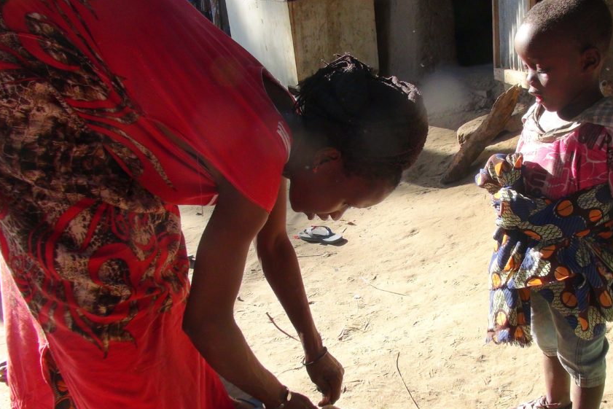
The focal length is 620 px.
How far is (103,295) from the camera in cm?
143

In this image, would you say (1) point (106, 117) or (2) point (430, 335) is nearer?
(1) point (106, 117)

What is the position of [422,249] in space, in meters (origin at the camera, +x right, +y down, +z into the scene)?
(0.71, 0.28, 3.81)

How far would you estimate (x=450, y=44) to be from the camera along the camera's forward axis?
20.0ft

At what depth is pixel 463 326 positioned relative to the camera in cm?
287

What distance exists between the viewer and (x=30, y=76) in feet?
3.95

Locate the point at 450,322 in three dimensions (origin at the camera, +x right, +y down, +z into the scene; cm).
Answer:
(68, 56, 293)

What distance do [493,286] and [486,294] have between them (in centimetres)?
114

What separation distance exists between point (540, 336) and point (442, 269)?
142 centimetres

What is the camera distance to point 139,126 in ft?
4.14

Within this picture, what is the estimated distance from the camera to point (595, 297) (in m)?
1.78

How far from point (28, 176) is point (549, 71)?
4.71 feet

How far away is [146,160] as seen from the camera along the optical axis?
132cm

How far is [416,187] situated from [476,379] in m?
2.37

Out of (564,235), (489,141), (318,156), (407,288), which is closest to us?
(318,156)

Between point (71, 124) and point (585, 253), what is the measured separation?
55.6 inches

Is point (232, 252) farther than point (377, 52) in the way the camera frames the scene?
No

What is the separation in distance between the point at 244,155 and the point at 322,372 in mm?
943

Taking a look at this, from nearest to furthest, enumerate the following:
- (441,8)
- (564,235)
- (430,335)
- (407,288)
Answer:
1. (564,235)
2. (430,335)
3. (407,288)
4. (441,8)

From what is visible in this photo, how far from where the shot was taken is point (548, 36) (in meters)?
1.81

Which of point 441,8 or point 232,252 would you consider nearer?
point 232,252

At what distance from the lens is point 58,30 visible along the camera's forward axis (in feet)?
3.92

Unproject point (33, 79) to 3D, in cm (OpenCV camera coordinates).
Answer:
(-52, -24, 121)
